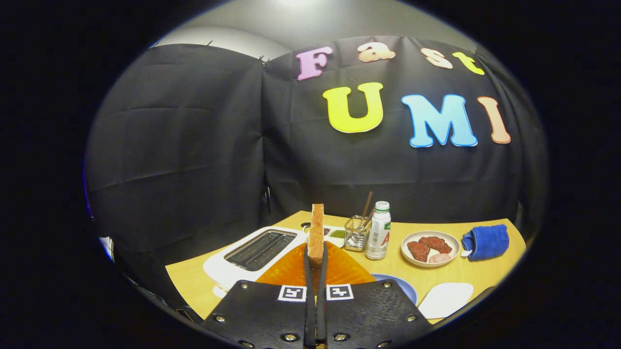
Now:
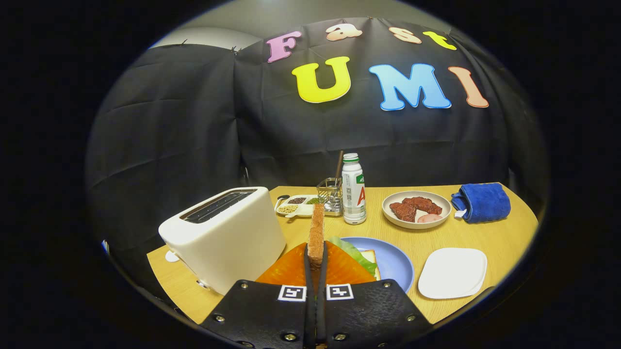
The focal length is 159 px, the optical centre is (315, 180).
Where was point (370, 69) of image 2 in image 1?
[403, 99]
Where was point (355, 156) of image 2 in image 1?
[386, 206]
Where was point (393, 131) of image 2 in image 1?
[419, 168]
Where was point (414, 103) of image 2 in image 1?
[443, 141]
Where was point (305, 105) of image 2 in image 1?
[335, 134]
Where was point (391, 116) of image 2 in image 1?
[419, 153]
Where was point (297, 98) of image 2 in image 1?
[327, 125]
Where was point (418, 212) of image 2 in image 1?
[431, 251]
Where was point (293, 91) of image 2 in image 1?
[323, 117]
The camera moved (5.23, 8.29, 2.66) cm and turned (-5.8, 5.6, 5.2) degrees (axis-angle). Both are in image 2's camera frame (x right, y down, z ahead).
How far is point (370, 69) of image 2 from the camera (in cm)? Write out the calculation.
Match in image 1: (403, 99)
Lens distortion: too large to triangulate
Depth ≈ 54.4 cm
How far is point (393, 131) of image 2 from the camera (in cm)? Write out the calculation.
Match in image 1: (419, 168)
Lens distortion: too large to triangulate
Depth ≈ 60.2 cm
